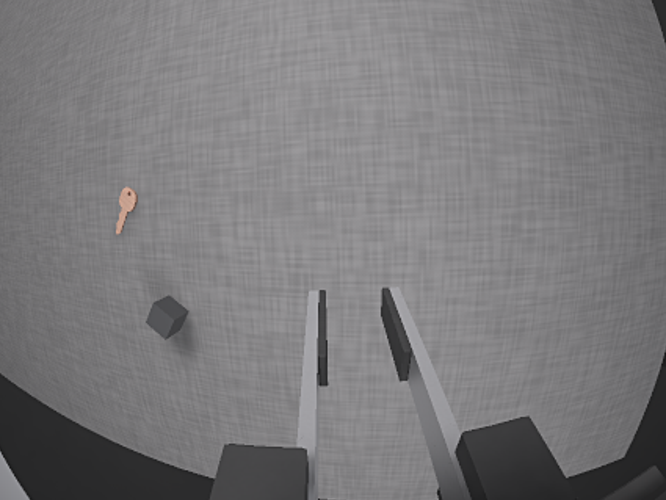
**Question:** what depth is the key at [127, 206] at
Measure in cm.
**Answer:** About 23.4 cm from the camera.

**Question:** What's the distance from my viewpoint to the cube at [166, 317] in cm?
**Answer:** Close to 22.3 cm.

**Question:** Less than 8 cm between the lens and point [251, 0]?
**Answer:** no

**Question:** Under 50 cm from the camera, point [209, 264]?
**Answer:** yes

**Question:** Find the depth of point [234, 35]. Measure in cm.
**Answer:** That's 20.1 cm.

**Question:** Compare the depth of point [643, 387] and point [596, 72]. Which is farther?
**Answer:** Point [643, 387], I'd say.

